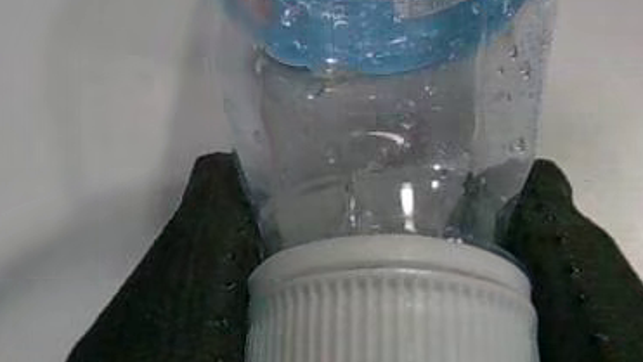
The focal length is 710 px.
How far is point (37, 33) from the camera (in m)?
0.149
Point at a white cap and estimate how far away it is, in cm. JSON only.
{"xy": [389, 357], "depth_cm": 6.3}
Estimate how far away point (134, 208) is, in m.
0.123
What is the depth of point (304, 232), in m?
0.077
